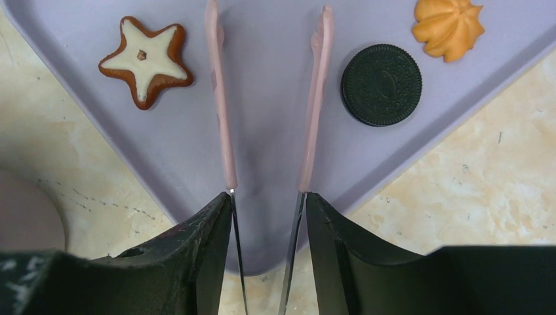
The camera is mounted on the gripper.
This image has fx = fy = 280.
(1) In a left-right flipped copy of this picture, which side would the star cookie be on relative to the black round, left or right?
Solution: right
(2) If a tool sweeps the black round leftward in the camera image, does the black round get closer to the star cookie?
Solution: yes
(3) If a crop mistakenly cut the part of the lilac tray near (162, 139) out of the photo, which half was removed, right or left?
Solution: left
